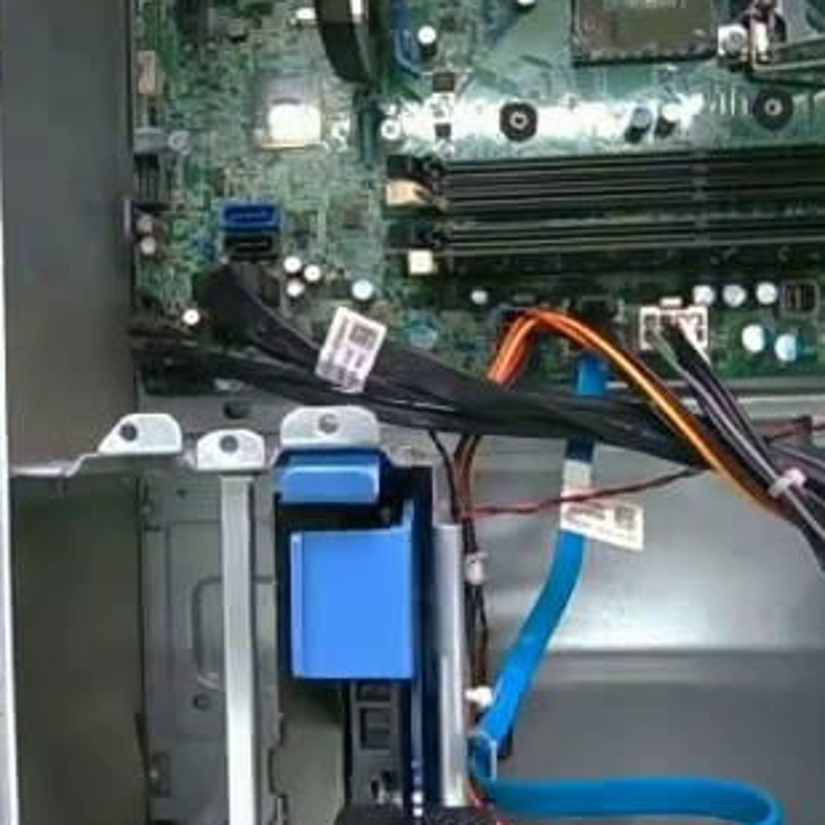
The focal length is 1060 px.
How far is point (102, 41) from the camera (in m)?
0.31
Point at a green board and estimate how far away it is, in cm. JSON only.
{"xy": [249, 116], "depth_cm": 33.1}
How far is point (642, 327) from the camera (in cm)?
29.7
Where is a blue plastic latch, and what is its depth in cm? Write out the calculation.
Location: (351, 575)
Endpoints: (353, 529), (353, 679)
Apparent size = 679 − 529 = 150 px
Physical size ≈ 2.6 cm
Depth = focal length × physical size / apparent size = 1060 × 2.6 / 150 = 18.4 cm
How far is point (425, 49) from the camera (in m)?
0.32
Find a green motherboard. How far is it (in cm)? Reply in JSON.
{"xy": [556, 140], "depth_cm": 32.2}
